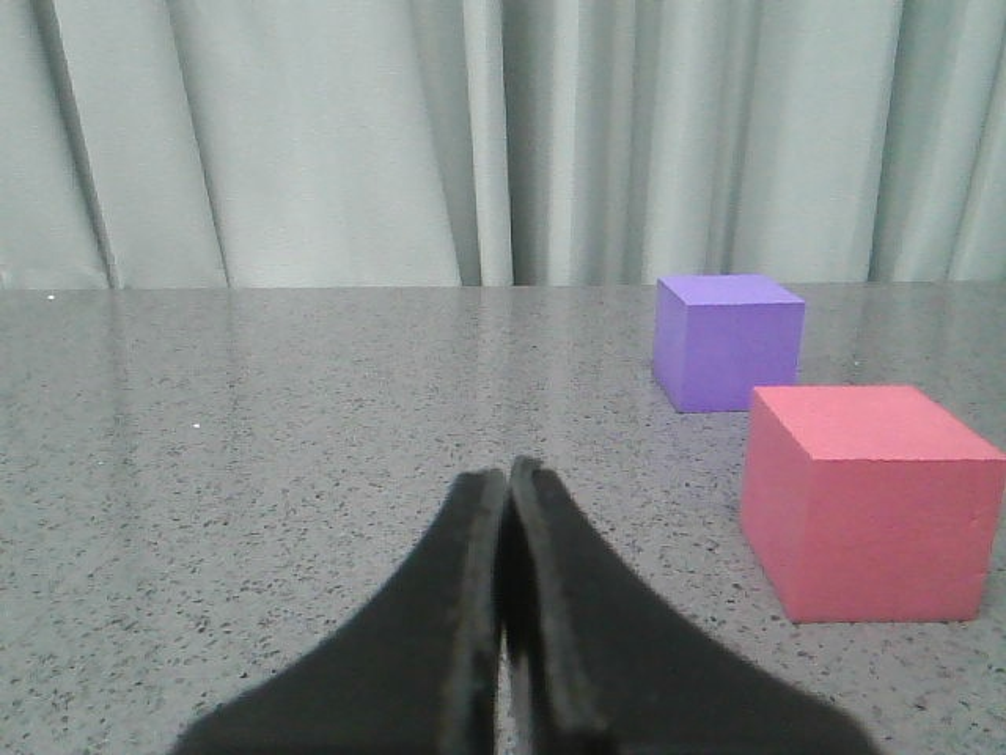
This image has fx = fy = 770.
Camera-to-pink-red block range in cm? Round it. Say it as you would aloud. Twenty-four centimetres.
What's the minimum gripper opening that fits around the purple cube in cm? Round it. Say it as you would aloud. Eight centimetres.
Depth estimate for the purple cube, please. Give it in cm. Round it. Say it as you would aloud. Thirty-nine centimetres.
